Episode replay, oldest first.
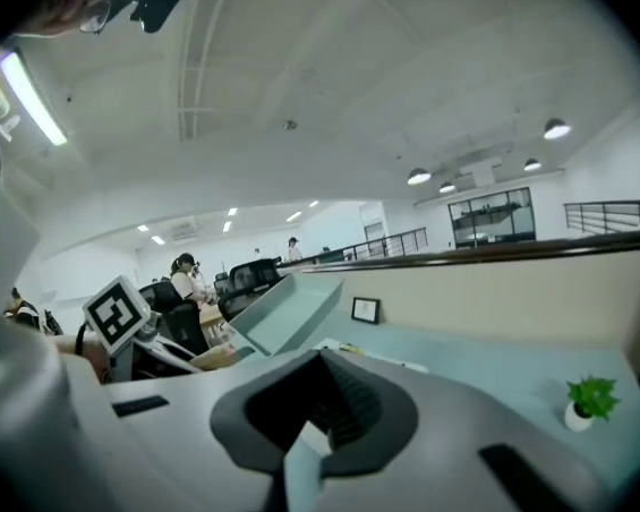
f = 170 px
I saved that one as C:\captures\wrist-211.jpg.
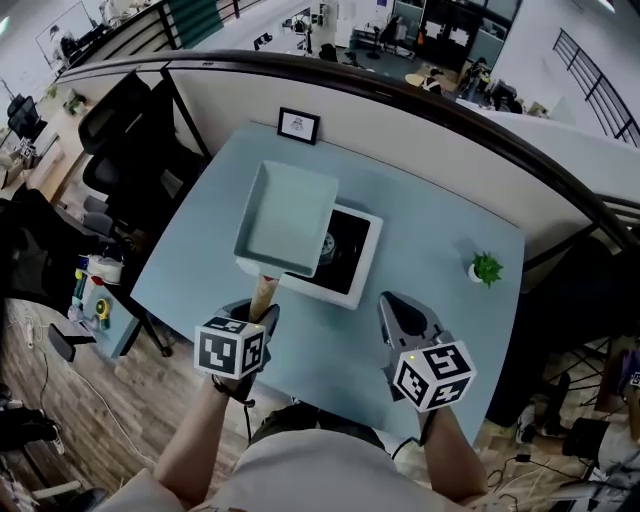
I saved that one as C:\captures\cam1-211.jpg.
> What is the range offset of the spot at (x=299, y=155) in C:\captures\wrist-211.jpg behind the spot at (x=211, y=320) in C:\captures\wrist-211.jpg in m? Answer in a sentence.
I'd say 1.74 m.
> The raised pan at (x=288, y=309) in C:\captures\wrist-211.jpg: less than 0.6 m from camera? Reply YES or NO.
YES
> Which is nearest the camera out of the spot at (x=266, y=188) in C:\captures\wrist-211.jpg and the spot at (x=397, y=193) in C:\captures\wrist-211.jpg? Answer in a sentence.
The spot at (x=266, y=188) in C:\captures\wrist-211.jpg is closer.
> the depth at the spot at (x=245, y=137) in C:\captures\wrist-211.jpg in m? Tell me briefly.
2.54 m from the camera.
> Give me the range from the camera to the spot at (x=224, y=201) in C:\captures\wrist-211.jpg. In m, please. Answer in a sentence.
I'd estimate 2.49 m.
